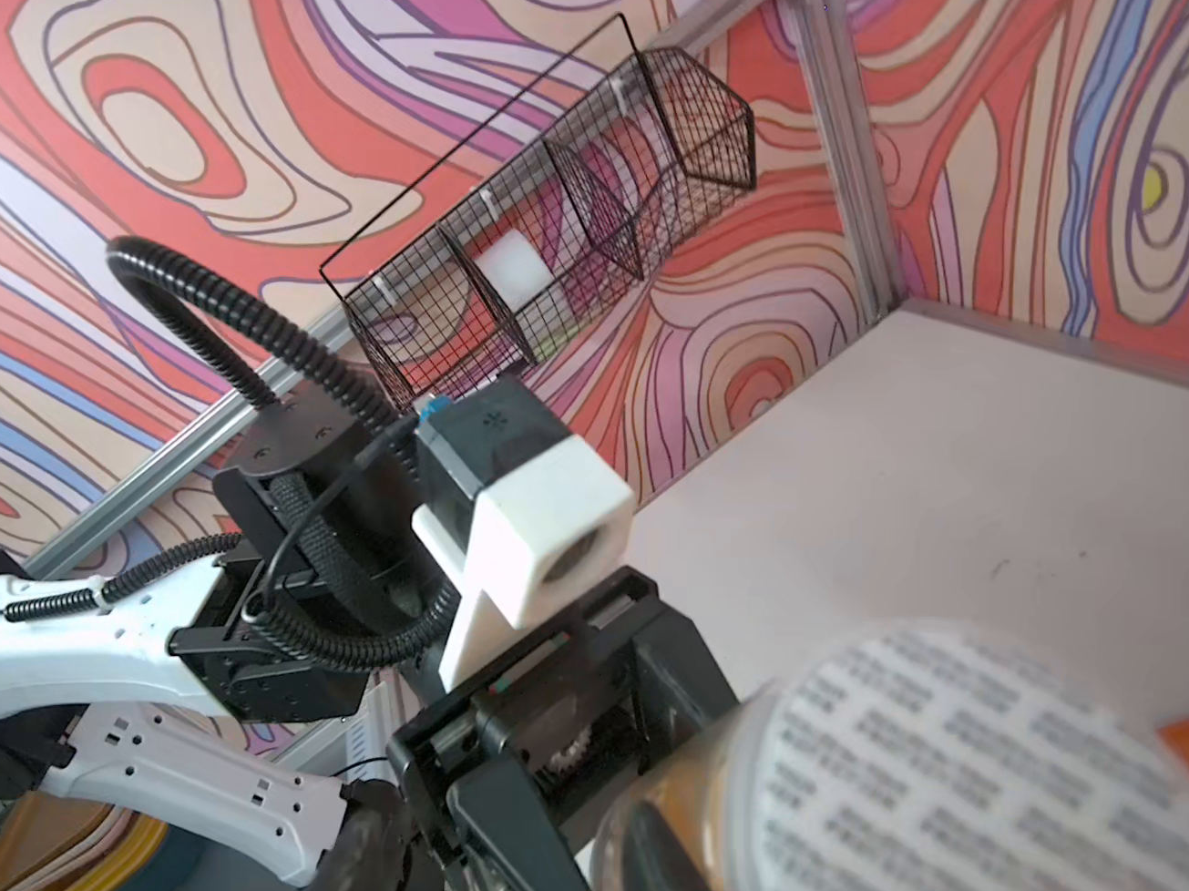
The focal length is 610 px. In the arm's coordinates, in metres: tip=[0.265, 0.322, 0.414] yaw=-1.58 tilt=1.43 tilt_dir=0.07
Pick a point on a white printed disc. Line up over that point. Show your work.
White printed disc: pixel (993, 845)
Where the gripper would land: below the picture
Offset right in the picture ≈ 0.059 m
Offset up in the picture ≈ -0.016 m (as if seen from straight overhead; perspective puts the point's pixel above the landing spot)
Picture right, in the arm's axes = (cos(yaw), sin(yaw)) = (cos(-1.58), sin(-1.58)) = (-0.009, -1.000)
Picture up, in the arm's axes = (-sin(yaw), cos(yaw)) = (1.000, -0.009)
Move = offset right * picture right + offset up * picture up = 0.059 * (-0.009, -1.000) + (-0.016) * (1.000, -0.009) = (-0.017, -0.059) m
New position = tip + move = (0.265, 0.322) + (-0.017, -0.059) = (0.248, 0.263) m
Length of the move = sqrt((-0.017)^2 + (-0.059)^2) = 0.061 m
Lined up already (within 0.02 m)? 0.061 >= 0.02, so no
